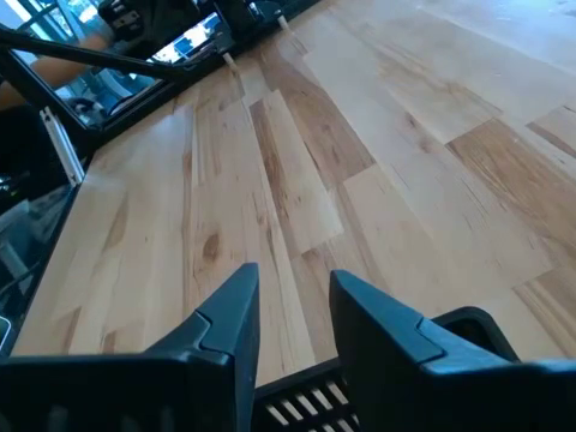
(1) What about the black basket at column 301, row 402, within 6 in of the jaw tips? Format: JSON
Solution: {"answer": true}
